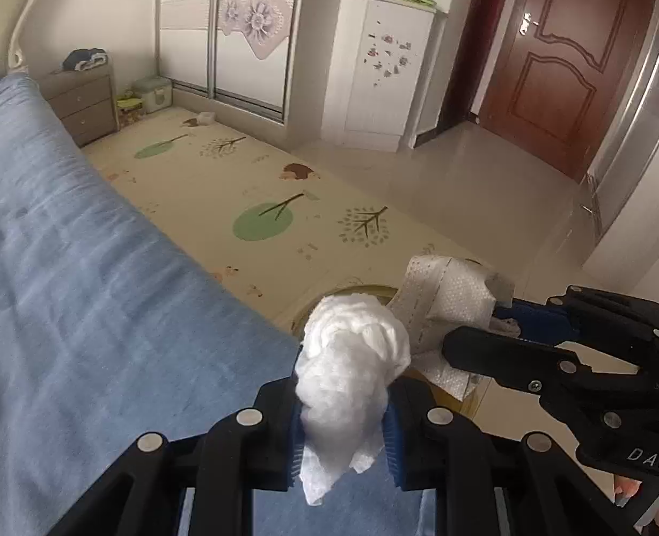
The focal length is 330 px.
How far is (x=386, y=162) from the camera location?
4.705ft

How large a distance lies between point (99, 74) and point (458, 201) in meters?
1.82

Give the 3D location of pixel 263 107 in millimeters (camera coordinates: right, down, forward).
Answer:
(-307, -737, 1373)

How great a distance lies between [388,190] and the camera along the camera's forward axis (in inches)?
49.74

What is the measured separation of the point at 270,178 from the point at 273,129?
0.31m

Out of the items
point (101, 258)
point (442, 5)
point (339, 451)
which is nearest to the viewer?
point (339, 451)

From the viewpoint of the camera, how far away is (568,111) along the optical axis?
1644 mm

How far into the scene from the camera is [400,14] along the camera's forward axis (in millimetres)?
1012

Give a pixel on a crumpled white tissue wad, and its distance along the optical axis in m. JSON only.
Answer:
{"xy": [351, 371], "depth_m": 0.082}

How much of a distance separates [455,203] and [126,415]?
1358mm

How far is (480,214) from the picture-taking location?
1.26 meters

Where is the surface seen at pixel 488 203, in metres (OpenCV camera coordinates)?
(0.707, -0.291, 1.343)

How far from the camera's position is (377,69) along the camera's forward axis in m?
1.20

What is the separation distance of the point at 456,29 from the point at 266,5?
0.90 metres

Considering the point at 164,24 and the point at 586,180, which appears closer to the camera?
the point at 164,24

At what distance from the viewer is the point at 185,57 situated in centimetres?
146.8

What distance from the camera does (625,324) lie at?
0.338 feet

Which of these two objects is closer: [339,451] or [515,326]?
[339,451]
